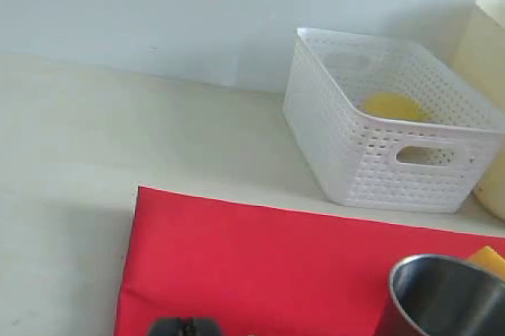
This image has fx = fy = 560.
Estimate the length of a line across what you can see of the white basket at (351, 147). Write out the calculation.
Actual size ≈ 21.4 cm
Edges: (284, 109), (502, 142)
Apparent size = √((502 − 284)² + (142 − 109)²) = 220 px
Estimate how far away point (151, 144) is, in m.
0.533
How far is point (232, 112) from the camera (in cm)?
61.6
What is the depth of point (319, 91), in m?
0.516
